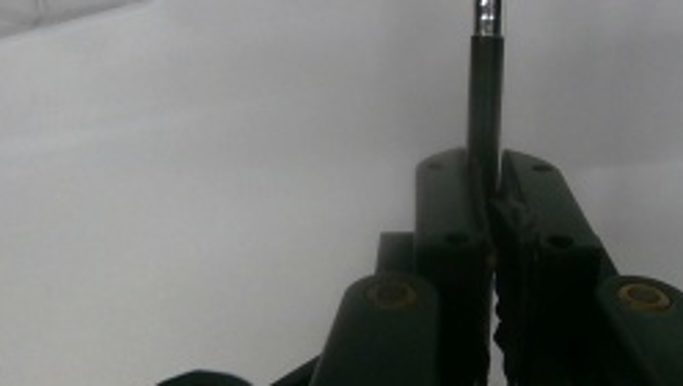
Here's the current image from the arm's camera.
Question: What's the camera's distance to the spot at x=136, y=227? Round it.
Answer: 0.19m

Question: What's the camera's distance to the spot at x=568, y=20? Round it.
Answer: 0.14m

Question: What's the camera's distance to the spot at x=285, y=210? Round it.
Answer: 0.17m

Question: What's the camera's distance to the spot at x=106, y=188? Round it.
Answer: 0.19m

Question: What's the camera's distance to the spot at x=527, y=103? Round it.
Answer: 0.14m

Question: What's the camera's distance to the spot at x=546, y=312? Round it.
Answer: 0.07m

